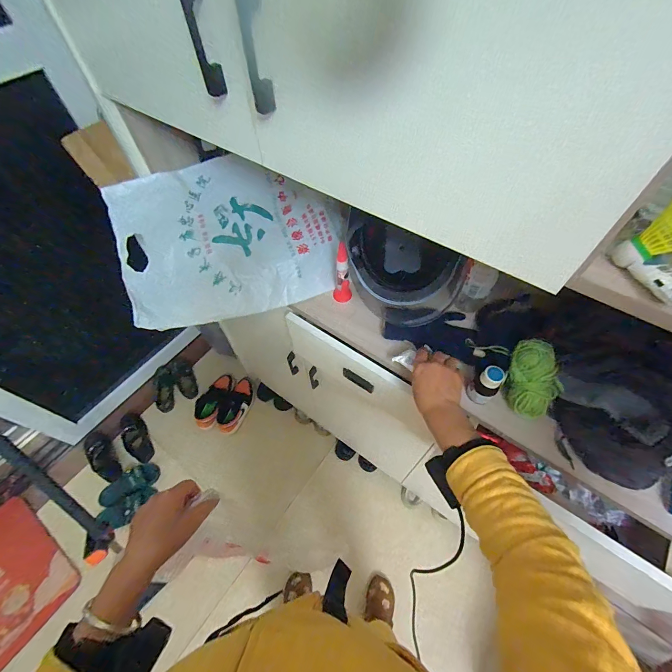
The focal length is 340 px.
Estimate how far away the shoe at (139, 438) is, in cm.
152.4
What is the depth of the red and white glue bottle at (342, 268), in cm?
68.3
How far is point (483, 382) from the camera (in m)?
0.552
